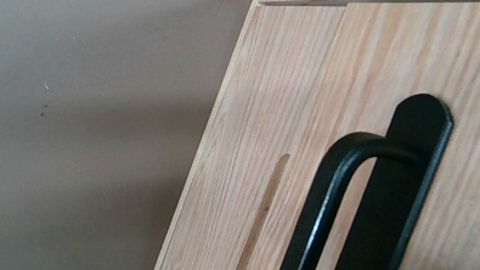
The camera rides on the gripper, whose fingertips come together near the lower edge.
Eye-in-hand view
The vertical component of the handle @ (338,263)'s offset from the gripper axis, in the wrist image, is 1.6 centimeters down.
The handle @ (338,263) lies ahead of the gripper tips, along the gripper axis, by 2.9 centimeters.
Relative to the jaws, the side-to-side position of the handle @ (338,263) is 7.2 centimeters right.
